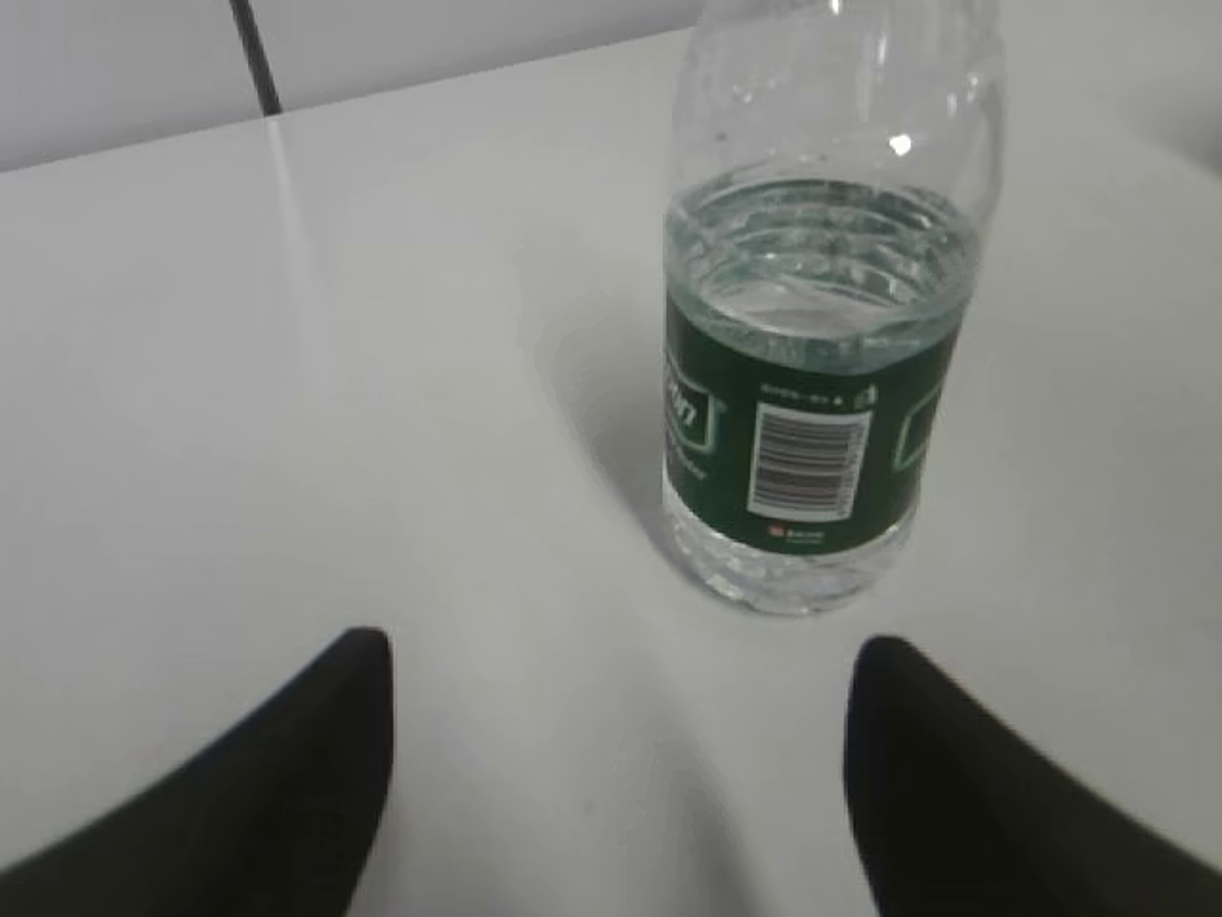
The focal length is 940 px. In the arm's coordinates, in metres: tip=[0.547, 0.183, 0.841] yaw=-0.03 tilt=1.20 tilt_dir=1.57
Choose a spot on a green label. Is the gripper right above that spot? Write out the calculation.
Green label: at (799, 463)
Where the gripper would land: (648, 913)
Offset right in the picture: about 0.031 m
Offset up in the picture: about 0.060 m
Picture right, in the arm's axes = (cos(yaw), sin(yaw)) = (cos(-0.03), sin(-0.03)) = (1.000, -0.030)
Picture up, in the arm's axes = (-sin(yaw), cos(yaw)) = (0.030, 1.000)
Move = offset right * picture right + offset up * picture up = 0.031 * (1.000, -0.030) + 0.060 * (0.030, 1.000) = (0.033, 0.059) m
Target = tip + move = (0.547, 0.183) + (0.033, 0.059) = (0.580, 0.242) m
Length of the move = sqrt(0.033^2 + 0.059^2) = 0.068 m
Lined up (within 0.02 m)? 0.068 >= 0.02, so no
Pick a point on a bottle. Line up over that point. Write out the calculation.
Bottle: at (842, 123)
Where the gripper would land: (648, 913)
Offset right in the picture: about 0.090 m
Offset up in the picture: about 0.323 m
Picture right, in the arm's axes = (cos(yaw), sin(yaw)) = (cos(-0.03), sin(-0.03)) = (1.000, -0.030)
Picture up, in the arm's axes = (-sin(yaw), cos(yaw)) = (0.030, 1.000)
Move = offset right * picture right + offset up * picture up = 0.090 * (1.000, -0.030) + 0.323 * (0.030, 1.000) = (0.100, 0.320) m
Target = tip + move = (0.547, 0.183) + (0.100, 0.320) = (0.647, 0.503) m
Length of the move = sqrt(0.100^2 + 0.320^2) = 0.335 m
Lined up already (within 0.02 m)? 0.335 >= 0.02, so no
